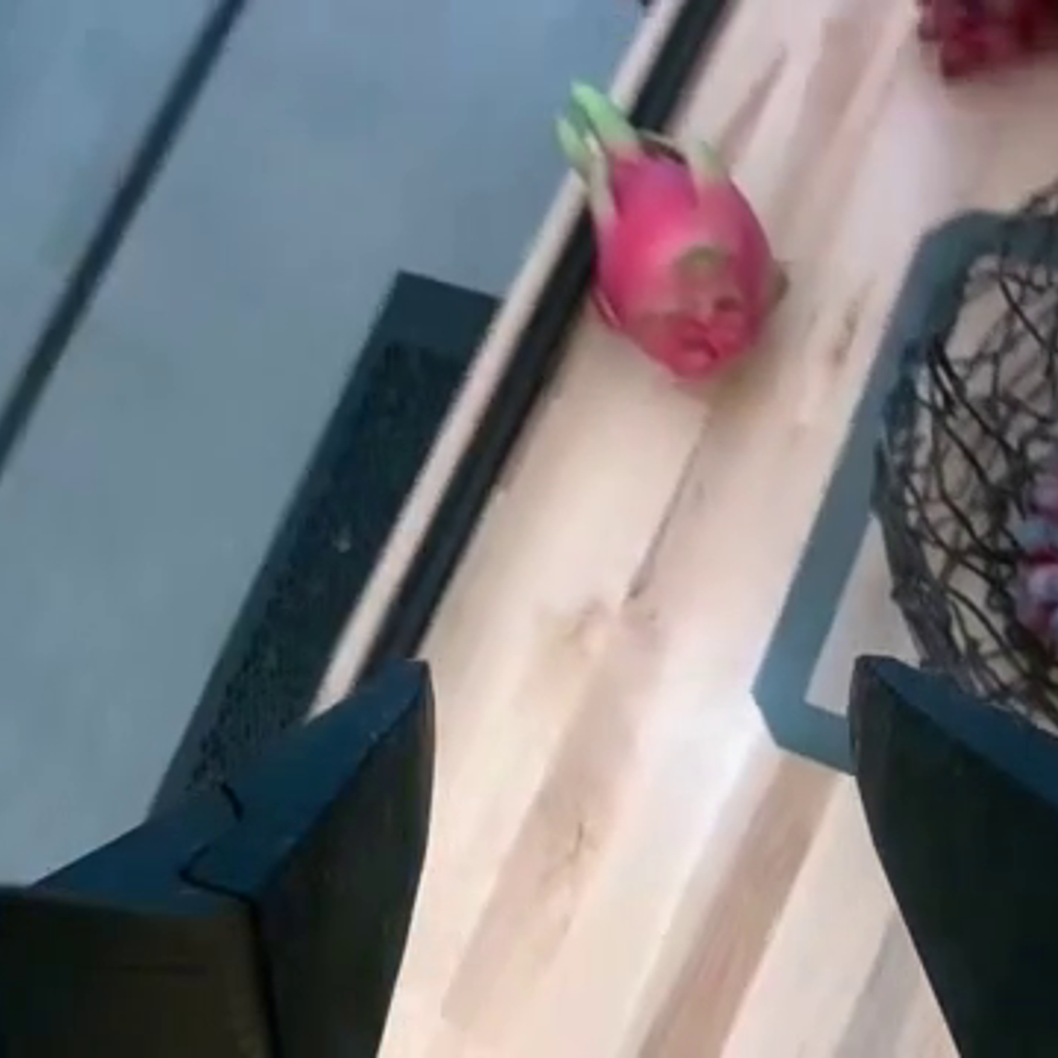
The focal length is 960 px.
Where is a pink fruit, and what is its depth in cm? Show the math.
Pixel: (692, 277)
Opposite edges: (597, 253), (731, 186)
Size in the image = √((731 - 597)² + (253 - 186)²) = 150 px
Real size ≈ 7.2 cm
Depth = focal length · real size / size in the image = 960 · 7.2 / 150 = 46.1 cm
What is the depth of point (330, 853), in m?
0.071
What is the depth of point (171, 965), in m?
0.049
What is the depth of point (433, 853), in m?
0.504
